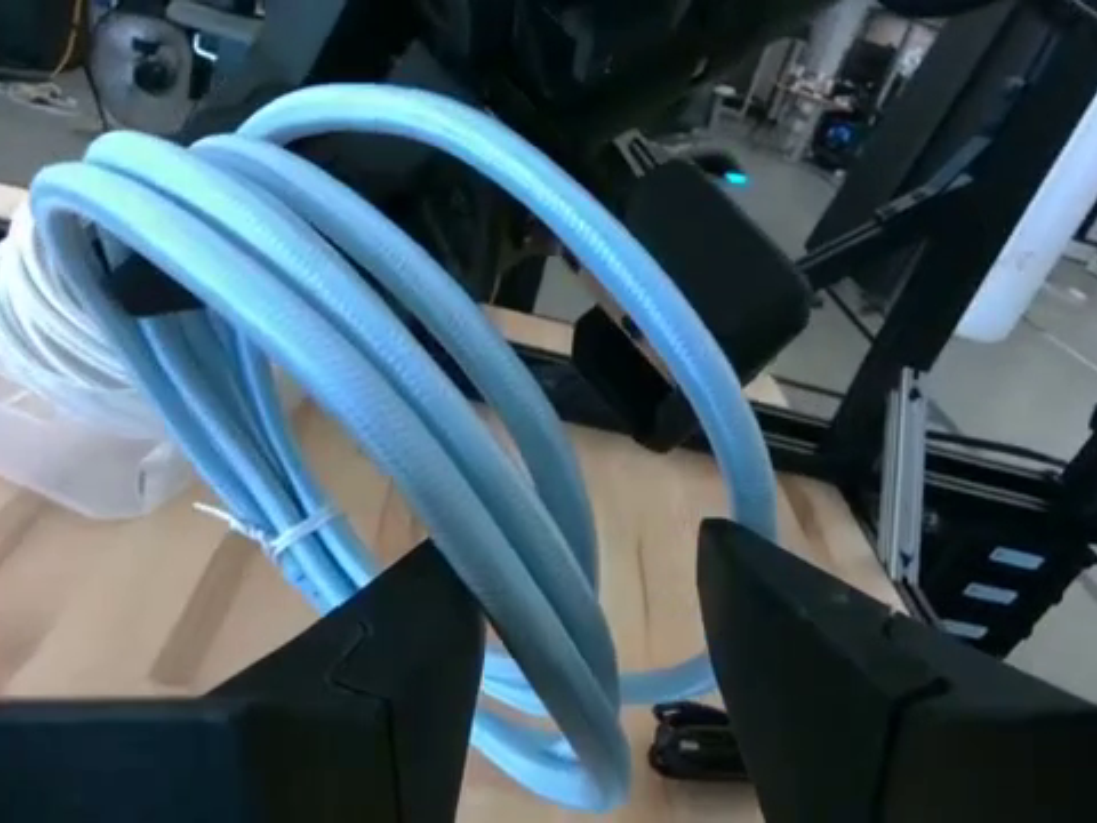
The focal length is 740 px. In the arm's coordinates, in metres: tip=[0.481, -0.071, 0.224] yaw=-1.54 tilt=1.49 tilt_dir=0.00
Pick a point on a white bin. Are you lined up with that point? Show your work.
White bin: at (101, 472)
Spot straight below the gripper: (596, 546)
Error right in the image ≈ -0.176 m
Error up in the image ≈ 0.214 m
Image right, in the arm's axes = (cos(yaw), sin(yaw)) = (cos(-1.54), sin(-1.54)) = (0.031, -1.000)
Image up, in the arm's axes = (-sin(yaw), cos(yaw)) = (1.000, 0.031)
Move = error right × image right + error up × image up = -0.176 × (0.031, -1.000) + 0.214 × (1.000, 0.031) = (0.209, 0.183) m
New position = tip + move = (0.481, -0.071) + (0.209, 0.183) = (0.690, 0.112) m
Length of the move = √(0.209² + 0.183²) = 0.278 m
Lined up (within 0.02 m)? 0.278 ≥ 0.02, so no
